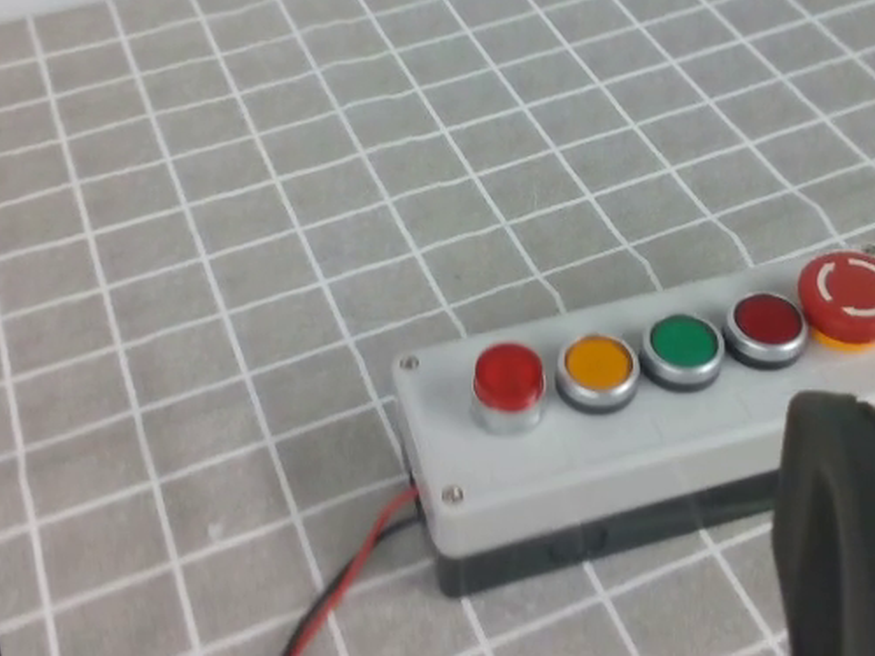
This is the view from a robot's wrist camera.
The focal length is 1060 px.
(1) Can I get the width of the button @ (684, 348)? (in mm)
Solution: Approx. 28 mm
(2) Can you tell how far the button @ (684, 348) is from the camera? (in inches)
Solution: Approx. 15.0 in
